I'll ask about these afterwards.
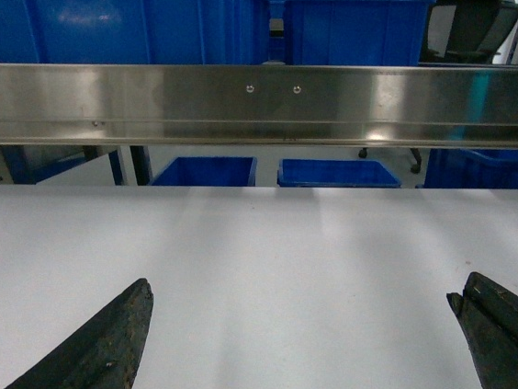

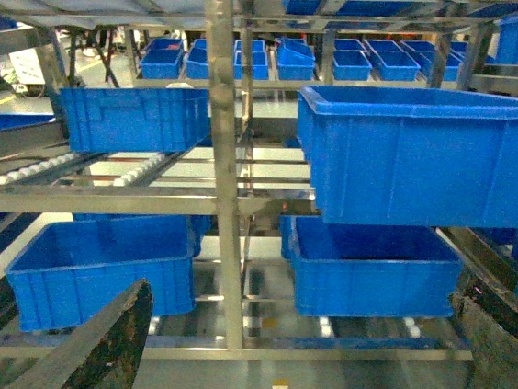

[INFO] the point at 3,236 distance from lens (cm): 108.5
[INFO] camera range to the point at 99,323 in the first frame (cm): 8.0
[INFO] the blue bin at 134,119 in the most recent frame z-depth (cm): 94.7
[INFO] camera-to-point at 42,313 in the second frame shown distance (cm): 89.7
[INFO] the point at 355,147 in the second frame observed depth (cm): 49.1
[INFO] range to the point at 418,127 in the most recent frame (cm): 47.5
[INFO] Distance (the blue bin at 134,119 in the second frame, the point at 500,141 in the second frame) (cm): 79.3
